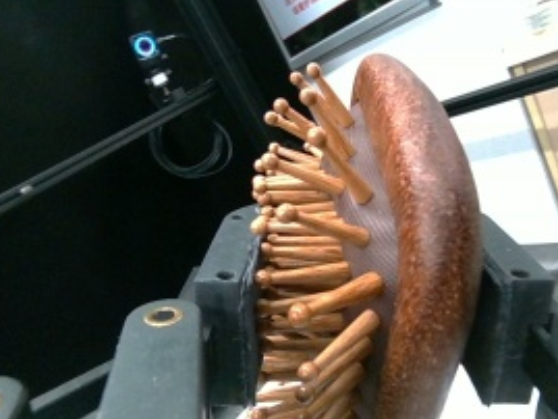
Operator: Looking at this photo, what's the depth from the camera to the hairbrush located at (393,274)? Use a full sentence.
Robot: The range from the camera to the hairbrush located at (393,274) is 0.081 m.
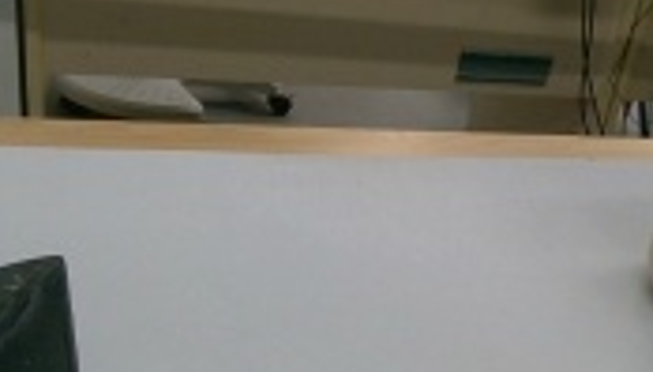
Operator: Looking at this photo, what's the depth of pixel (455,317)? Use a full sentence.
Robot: The range from the camera to pixel (455,317) is 0.317 m.
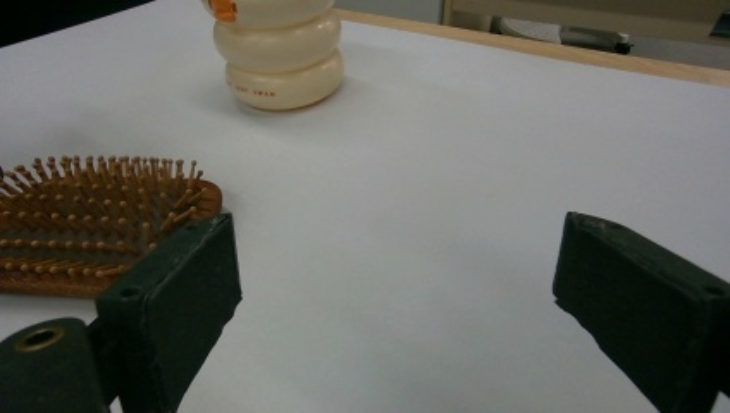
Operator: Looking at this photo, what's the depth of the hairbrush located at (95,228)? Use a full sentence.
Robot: The range from the camera to the hairbrush located at (95,228) is 0.199 m.
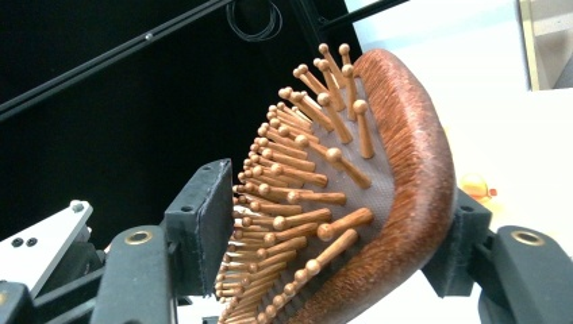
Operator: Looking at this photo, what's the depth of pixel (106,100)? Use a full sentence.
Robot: The range from the camera to pixel (106,100) is 1.088 m.
